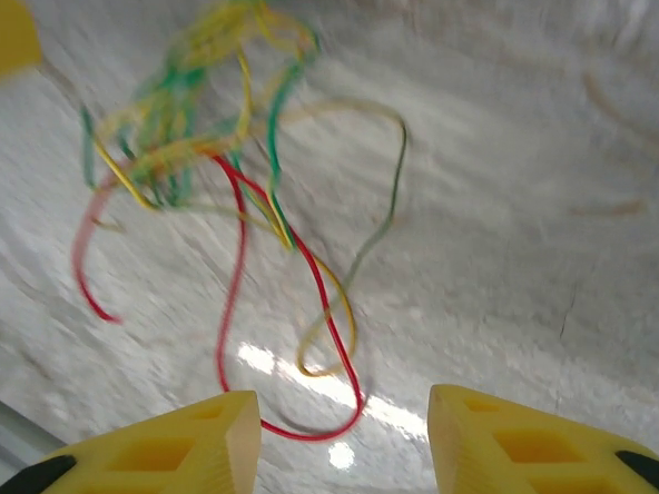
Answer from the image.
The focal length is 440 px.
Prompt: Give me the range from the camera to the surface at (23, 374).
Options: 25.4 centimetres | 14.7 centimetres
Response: 25.4 centimetres

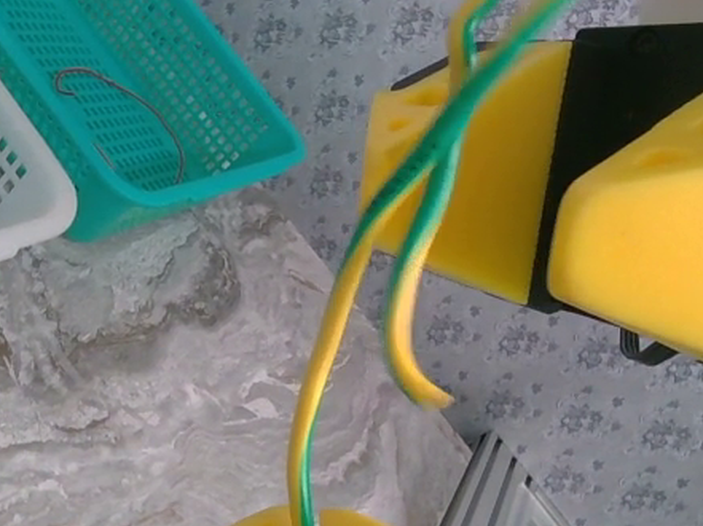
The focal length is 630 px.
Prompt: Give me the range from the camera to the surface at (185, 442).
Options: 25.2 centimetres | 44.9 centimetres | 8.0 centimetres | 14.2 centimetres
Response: 44.9 centimetres

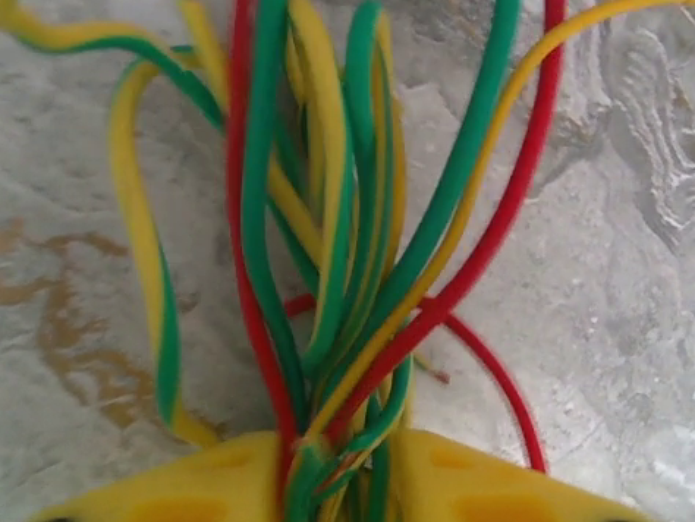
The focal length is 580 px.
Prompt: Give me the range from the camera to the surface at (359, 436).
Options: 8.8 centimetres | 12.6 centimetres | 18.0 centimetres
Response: 8.8 centimetres

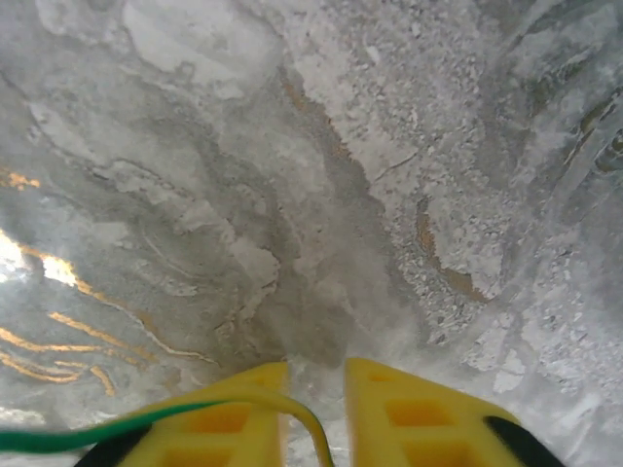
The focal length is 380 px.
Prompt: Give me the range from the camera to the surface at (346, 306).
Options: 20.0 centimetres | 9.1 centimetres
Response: 9.1 centimetres

